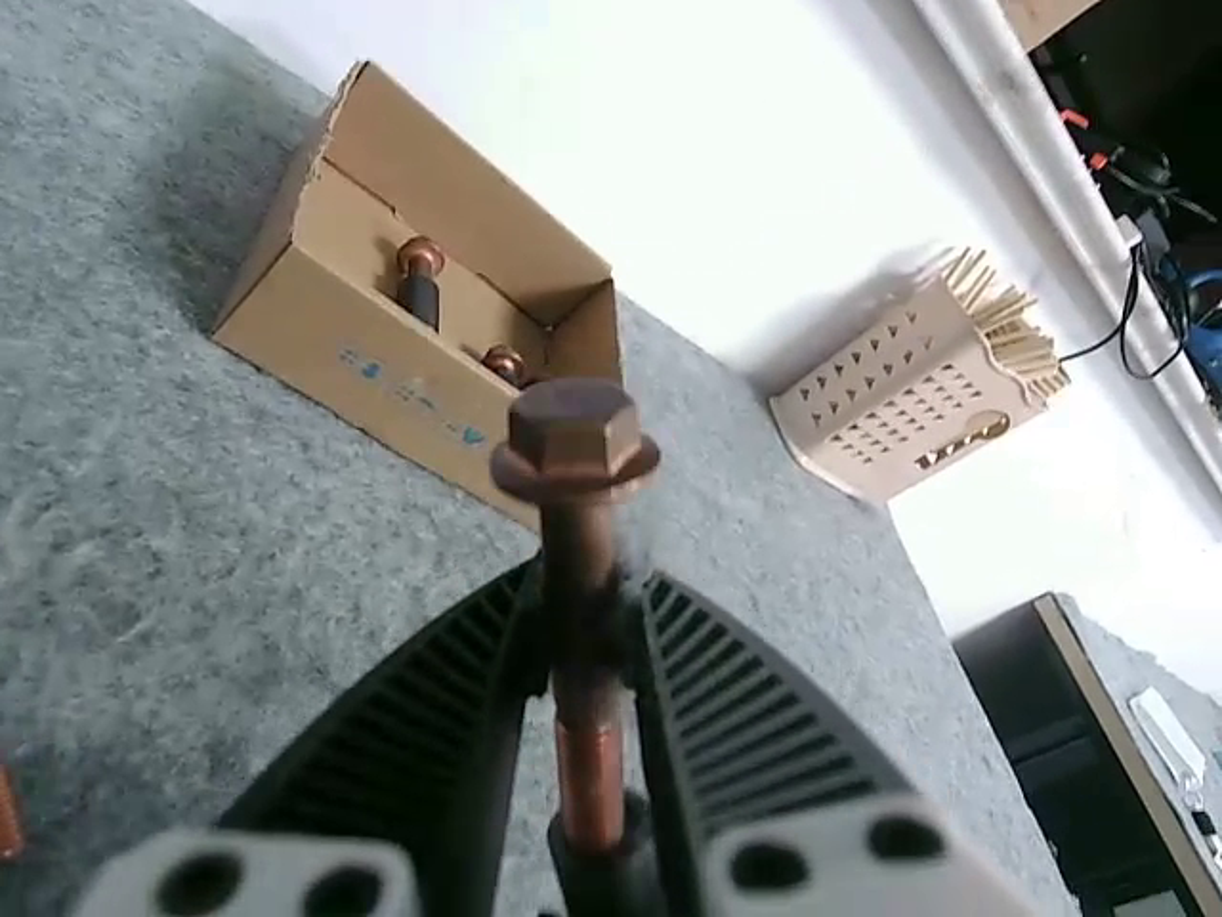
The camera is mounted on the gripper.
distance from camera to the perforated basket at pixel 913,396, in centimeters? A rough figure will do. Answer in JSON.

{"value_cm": 61}

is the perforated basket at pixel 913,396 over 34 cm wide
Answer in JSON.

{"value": false}

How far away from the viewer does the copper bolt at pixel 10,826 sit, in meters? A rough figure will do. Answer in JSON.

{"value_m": 0.16}

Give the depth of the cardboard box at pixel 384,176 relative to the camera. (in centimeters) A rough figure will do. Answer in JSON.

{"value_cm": 39}

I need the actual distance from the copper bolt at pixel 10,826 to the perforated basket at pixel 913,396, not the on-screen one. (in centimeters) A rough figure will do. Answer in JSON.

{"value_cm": 57}

